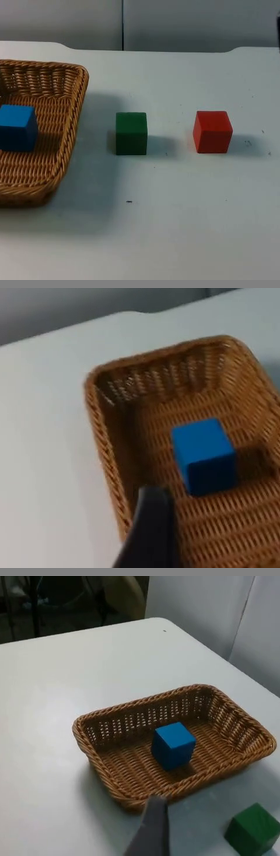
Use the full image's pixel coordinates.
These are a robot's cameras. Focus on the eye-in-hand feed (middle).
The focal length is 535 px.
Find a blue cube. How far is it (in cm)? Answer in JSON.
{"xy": [202, 454], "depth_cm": 51.5}
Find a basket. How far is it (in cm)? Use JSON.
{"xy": [102, 428], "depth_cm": 56.2}
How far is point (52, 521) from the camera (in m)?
0.563
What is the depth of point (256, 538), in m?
0.499
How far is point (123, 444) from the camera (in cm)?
60.0
